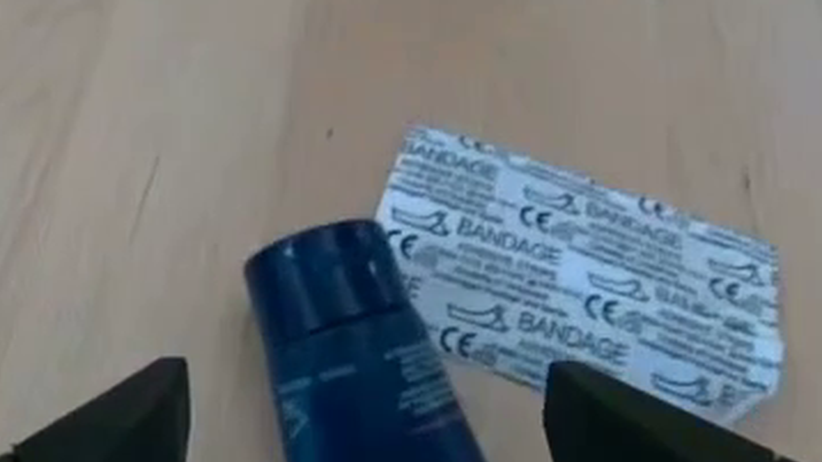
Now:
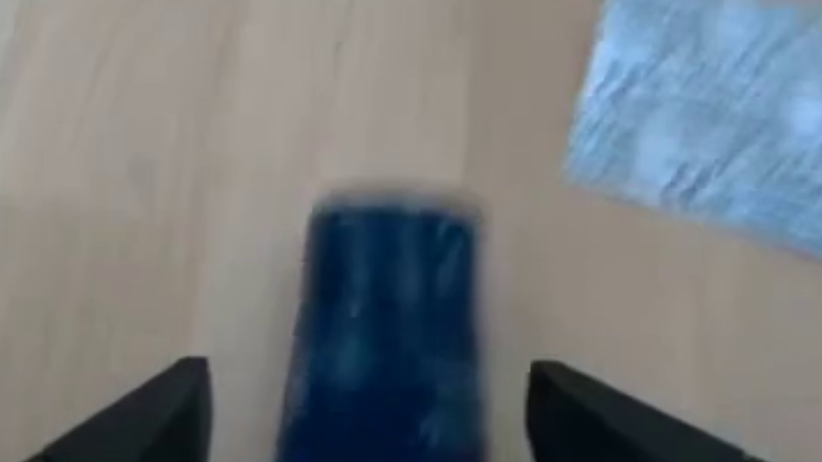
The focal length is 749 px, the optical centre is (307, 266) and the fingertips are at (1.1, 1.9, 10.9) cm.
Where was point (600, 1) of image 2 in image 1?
[396, 151]
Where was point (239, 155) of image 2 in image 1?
[35, 297]
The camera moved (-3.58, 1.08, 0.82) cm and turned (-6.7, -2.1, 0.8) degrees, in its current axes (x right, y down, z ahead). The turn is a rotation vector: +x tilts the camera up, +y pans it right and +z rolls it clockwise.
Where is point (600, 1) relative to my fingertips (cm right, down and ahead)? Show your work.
Match in image 1: (396, 151)
Lens distortion: small
With the camera's turn undone = (396, 151) rotated by (6.7, 2.1, -0.8) degrees = (424, 57)
Shift in x = 424 - 600 = -176 px
Pixels from centre = 424 - 307 = 117 px
Depth = (focal length * move right - pixels from centre * move ahead) / shift = (749 * (-3.58) - 117 * 0.82) / (-176) = (-2681.42 - 95.94) / (-176) = -2777.36 / (-176) = 15.8 cm
Right of the camera = (x - centre x) * depth / focal length = (600 - 307) * 15.8 / 749 = 6.2 cm
Down from the camera = (y - centre y) * depth / focal length = (1 - 266) * 15.8 / 749 = -5.6 cm
Offset = (right, down, depth) - fingertips = (6.2, -5.6, 15.8) - (1.1, 1.9, 10.9) = (5.1, -7.5, 4.9) cm
Would the fingertips close on that exact spot? no
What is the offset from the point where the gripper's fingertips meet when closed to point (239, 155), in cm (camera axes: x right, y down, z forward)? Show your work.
Match in image 1: (35, 297)
Lens distortion: small
With the camera's turn undone = (35, 297) rotated by (6.7, 2.1, -0.8) degrees = (65, 213)
Shift in x = 65 - 239 = -174 px
Pixels from centre = 65 - 307 = -242 px
Depth = (focal length * move right - pixels from centre * move ahead) / shift = (749 * (-3.58) - (-242) * 0.82) / (-174) = (-2681.42 - (-198.44)) / (-174) = -2482.98 / (-174) = 14.3 cm
Right of the camera = (x - centre x) * depth / focal length = (239 - 307) * 14.3 / 749 = -1.3 cm
Down from the camera = (y - centre y) * depth / focal length = (155 - 266) * 14.3 / 749 = -2.1 cm
Offset = (right, down, depth) - fingertips = (-1.3, -2.1, 14.3) - (1.1, 1.9, 10.9) = (-2.4, -4.0, 3.4) cm
Would the fingertips close on that exact spot? no
